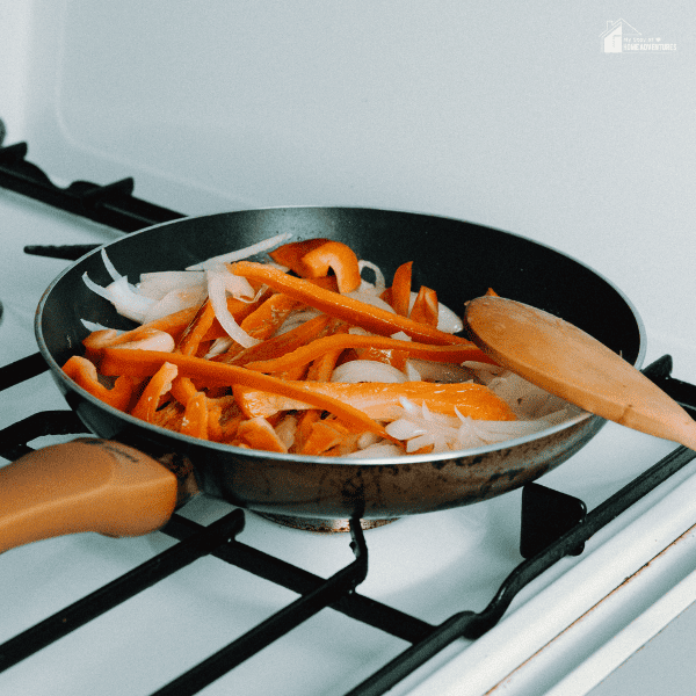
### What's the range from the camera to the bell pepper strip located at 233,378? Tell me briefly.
About 52.7 cm.

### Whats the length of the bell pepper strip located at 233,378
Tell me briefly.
Approximately 12.2 cm.

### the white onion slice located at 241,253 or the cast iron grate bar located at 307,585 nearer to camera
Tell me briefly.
The closer one is the cast iron grate bar.

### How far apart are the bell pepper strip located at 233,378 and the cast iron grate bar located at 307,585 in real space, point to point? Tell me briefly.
Around 9.1 cm, point to point.

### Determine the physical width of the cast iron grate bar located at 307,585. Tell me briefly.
The cast iron grate bar located at 307,585: about 0.9 cm.

